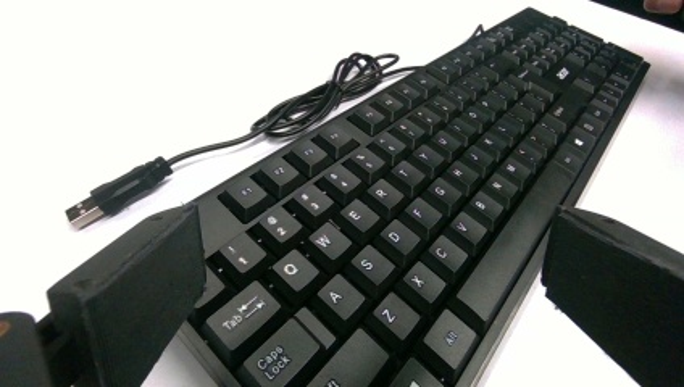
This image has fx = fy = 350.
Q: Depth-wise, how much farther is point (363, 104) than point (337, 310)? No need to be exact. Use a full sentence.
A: From the viewpoint, point (363, 104) is farther than point (337, 310) by approximately 8 centimeters.
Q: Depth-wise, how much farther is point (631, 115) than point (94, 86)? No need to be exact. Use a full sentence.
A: From the viewpoint, point (631, 115) is farther than point (94, 86) by approximately 6 centimeters.
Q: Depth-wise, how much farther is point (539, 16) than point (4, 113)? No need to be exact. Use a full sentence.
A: From the viewpoint, point (539, 16) is farther than point (4, 113) by approximately 16 centimeters.
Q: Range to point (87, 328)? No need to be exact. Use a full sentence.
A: Measured from the camera, point (87, 328) is 5 centimeters away.
